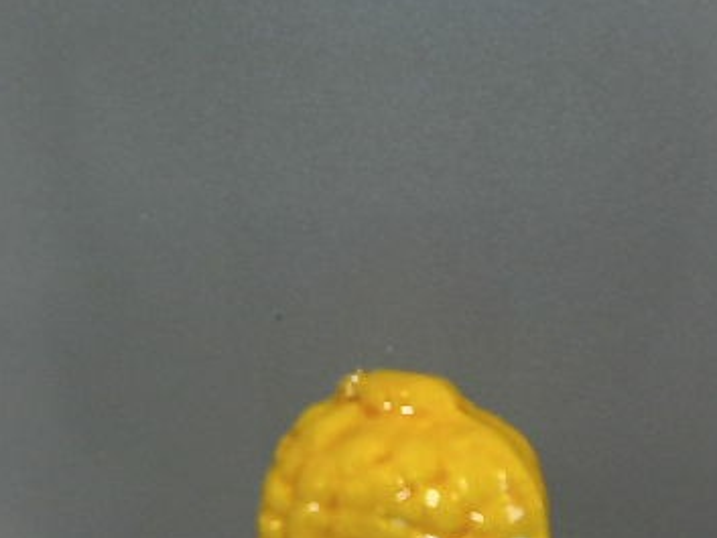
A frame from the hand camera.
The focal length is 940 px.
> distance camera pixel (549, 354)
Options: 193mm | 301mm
193mm
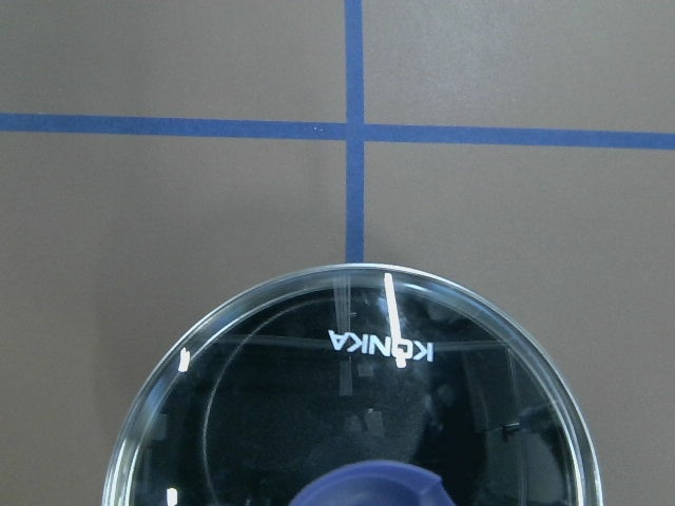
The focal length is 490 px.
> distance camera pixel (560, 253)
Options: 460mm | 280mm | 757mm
280mm
